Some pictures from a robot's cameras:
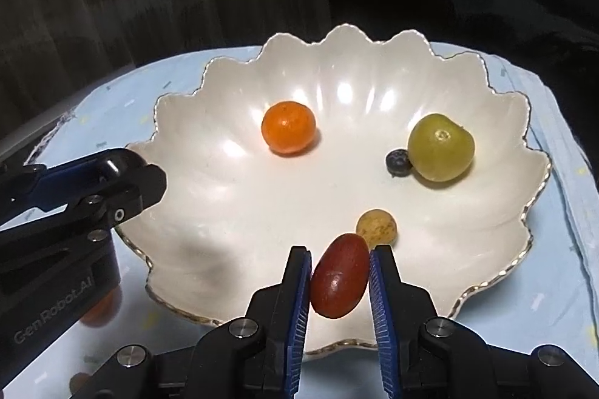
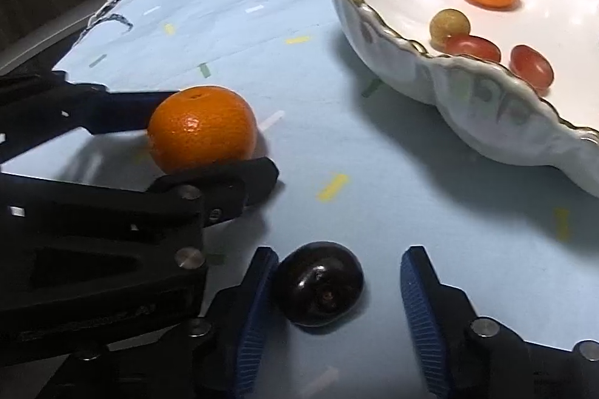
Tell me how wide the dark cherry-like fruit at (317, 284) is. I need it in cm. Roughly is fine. approximately 3 centimeters
